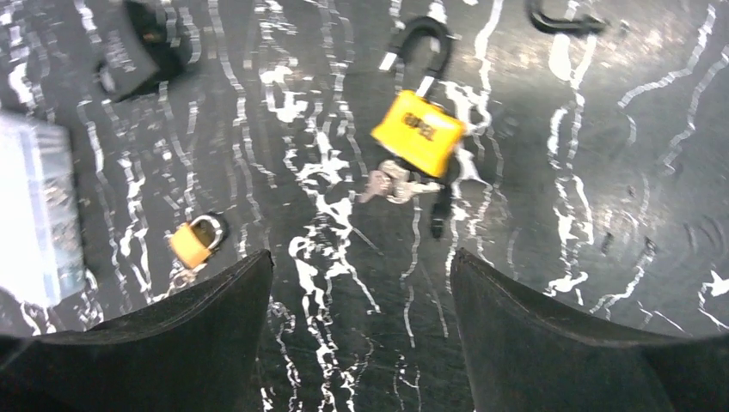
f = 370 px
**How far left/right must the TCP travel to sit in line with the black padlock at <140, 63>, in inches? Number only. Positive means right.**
-6.4

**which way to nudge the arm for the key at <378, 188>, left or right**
right

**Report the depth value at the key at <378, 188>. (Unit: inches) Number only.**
9.9

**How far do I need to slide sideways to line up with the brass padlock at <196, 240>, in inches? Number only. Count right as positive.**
-5.6

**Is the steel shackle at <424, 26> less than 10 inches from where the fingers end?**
Yes.

